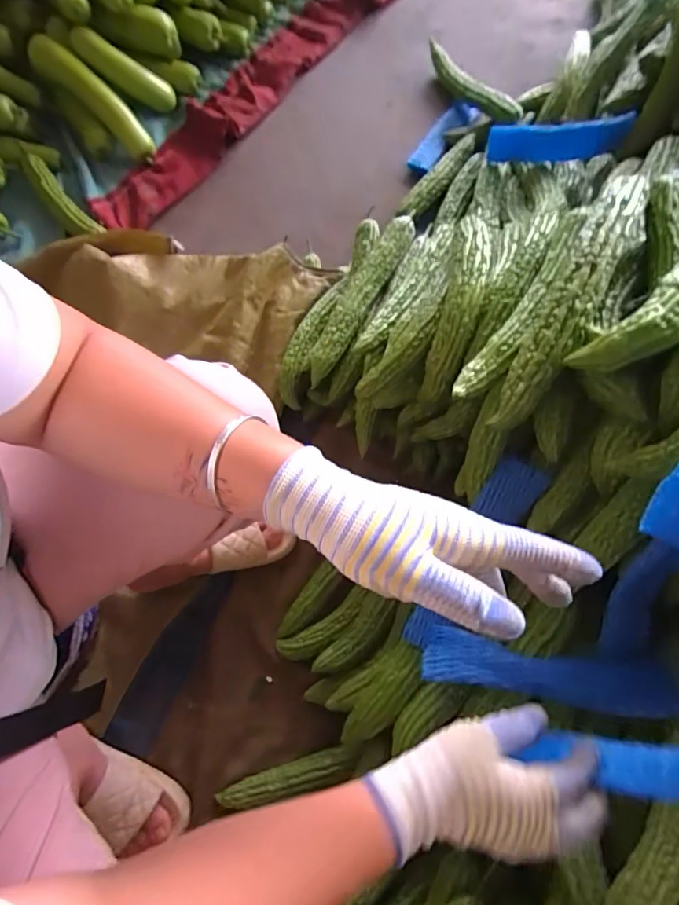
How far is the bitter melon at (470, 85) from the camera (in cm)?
104.0
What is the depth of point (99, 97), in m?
0.940
